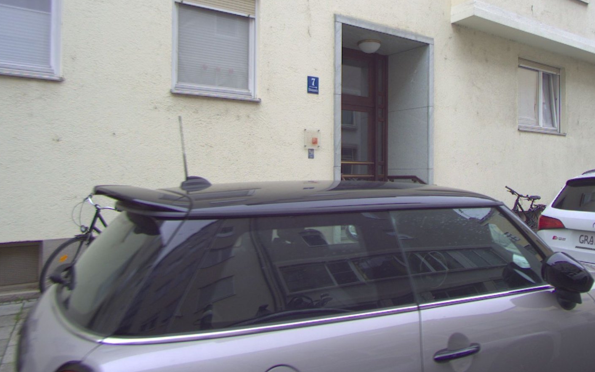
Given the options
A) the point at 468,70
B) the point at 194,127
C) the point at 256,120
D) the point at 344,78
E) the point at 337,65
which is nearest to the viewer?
the point at 194,127

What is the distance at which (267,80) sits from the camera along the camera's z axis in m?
5.86

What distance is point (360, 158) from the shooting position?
8939 millimetres

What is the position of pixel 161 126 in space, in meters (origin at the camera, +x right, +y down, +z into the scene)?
(-1.68, -0.71, 5.19)

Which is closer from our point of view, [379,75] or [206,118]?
[206,118]

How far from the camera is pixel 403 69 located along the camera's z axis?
7.72m

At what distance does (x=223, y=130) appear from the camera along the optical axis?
5582 millimetres

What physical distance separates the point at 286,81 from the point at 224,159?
1448 millimetres

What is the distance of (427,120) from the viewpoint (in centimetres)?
737

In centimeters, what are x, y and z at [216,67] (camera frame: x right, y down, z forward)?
(-112, -156, 567)

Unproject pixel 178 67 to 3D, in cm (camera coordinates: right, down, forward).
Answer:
(-157, -151, 544)

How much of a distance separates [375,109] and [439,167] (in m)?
1.74

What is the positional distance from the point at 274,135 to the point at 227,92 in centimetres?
87

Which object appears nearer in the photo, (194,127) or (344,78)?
(194,127)

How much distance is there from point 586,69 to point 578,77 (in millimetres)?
431

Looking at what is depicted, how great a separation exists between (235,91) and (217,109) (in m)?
0.42

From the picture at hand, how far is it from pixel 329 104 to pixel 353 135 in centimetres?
296

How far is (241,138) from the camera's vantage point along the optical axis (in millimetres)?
5691

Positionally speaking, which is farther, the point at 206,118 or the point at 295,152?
the point at 295,152

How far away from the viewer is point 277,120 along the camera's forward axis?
598 centimetres

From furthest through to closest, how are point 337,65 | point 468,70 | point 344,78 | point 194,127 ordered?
point 344,78, point 468,70, point 337,65, point 194,127

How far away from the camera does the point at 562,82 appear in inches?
378

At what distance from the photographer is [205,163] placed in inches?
216
